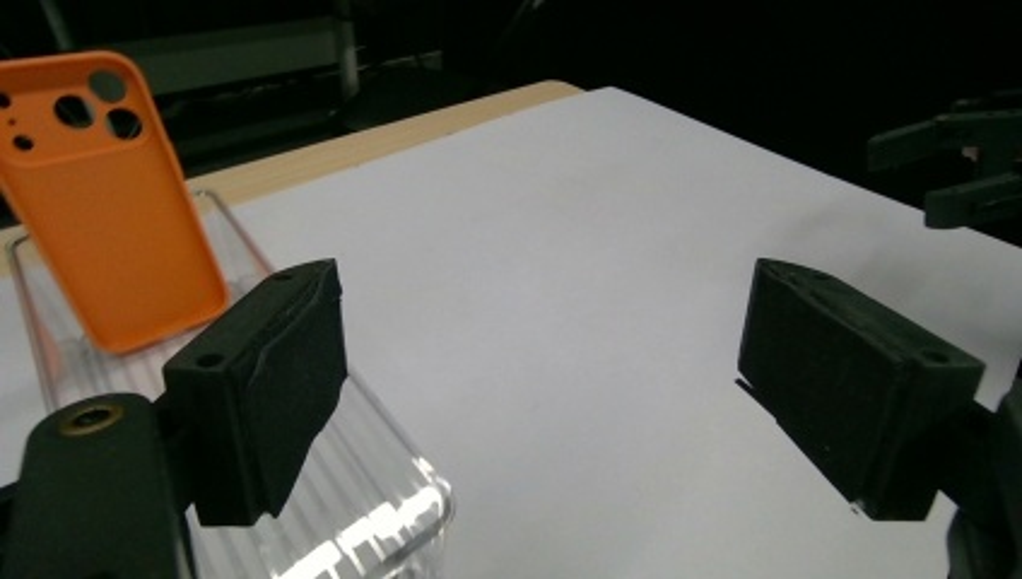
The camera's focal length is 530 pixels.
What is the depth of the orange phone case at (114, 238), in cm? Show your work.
True span ≈ 15.3 cm
Endpoints: (42, 57), (155, 340)
Apparent span = √((155 − 42)² + (340 − 57)²) = 305 px
Distance from the camera = focal length × true span / apparent span = 530 × 15.3 / 305 = 26.6 cm
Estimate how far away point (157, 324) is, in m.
0.310
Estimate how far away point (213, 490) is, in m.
0.071
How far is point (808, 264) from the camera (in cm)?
43.9
